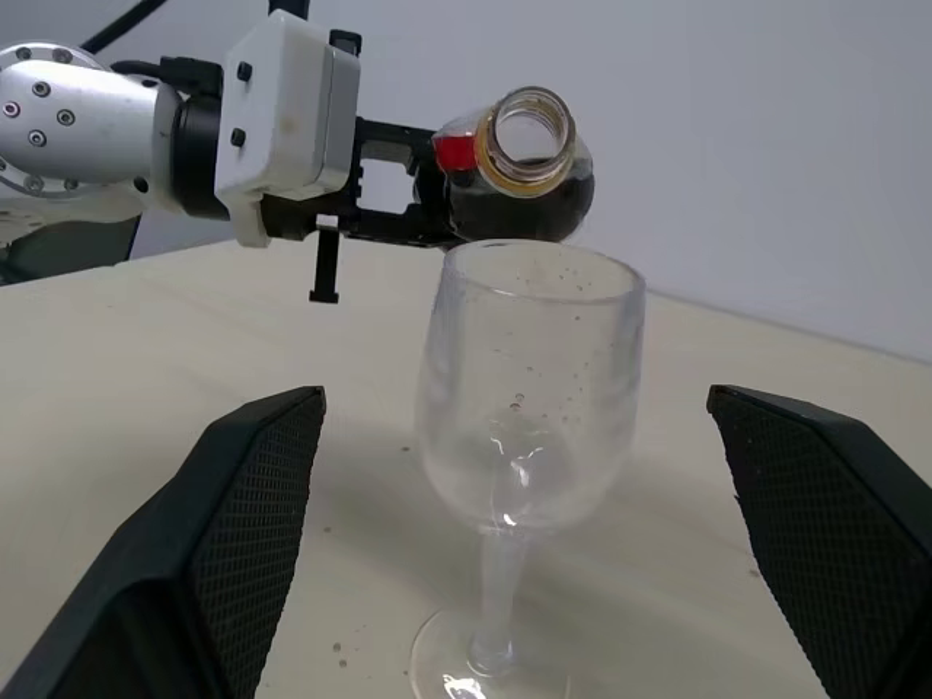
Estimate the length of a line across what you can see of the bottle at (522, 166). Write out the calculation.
Physical span ≈ 5.2 cm
Edge pixels: (446, 180), (589, 155)
Span in pixels = √((589 - 446)² + (180 - 155)²) = 145 px
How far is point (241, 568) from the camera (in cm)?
6.6
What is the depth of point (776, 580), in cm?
8.2
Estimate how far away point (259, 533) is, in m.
0.072
